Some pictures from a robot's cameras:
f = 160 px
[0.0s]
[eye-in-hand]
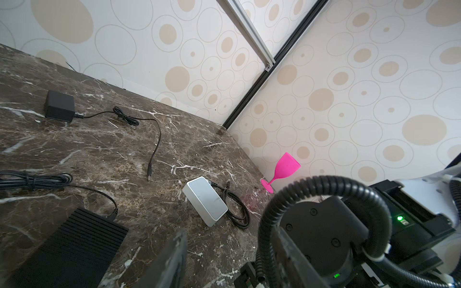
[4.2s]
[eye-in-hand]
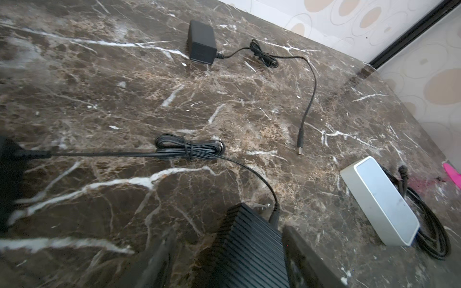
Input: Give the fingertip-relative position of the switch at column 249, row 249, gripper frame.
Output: Right by 1.7 centimeters, down by 3.2 centimeters and forward by 1.3 centimeters.
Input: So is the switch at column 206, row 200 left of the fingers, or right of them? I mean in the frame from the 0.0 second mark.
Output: Left.
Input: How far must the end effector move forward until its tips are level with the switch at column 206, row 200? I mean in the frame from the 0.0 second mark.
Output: About 21.1 centimeters.
